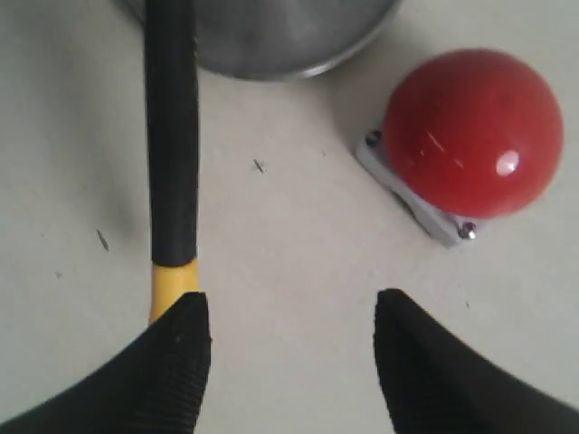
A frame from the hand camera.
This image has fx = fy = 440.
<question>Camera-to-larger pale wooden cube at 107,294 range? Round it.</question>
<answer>I'd need a view that shows the larger pale wooden cube, and this one doesn't.</answer>
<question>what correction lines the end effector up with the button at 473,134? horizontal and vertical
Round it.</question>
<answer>Move 9 centimeters to the right and 3 centimeters up.</answer>
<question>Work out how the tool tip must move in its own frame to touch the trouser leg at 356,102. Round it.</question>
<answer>I'd need a view that shows the trouser leg, and this one doesn't.</answer>
